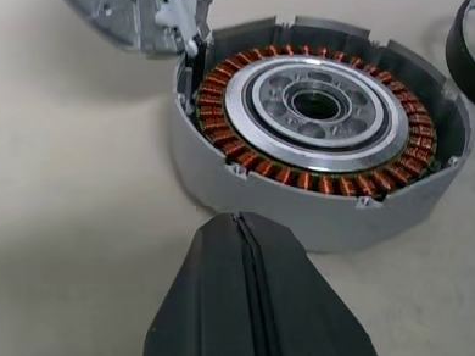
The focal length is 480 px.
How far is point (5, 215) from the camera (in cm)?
14.9
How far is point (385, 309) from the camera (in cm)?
13.3
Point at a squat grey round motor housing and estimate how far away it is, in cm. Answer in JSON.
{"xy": [330, 222], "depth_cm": 12.7}
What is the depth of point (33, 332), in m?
0.124
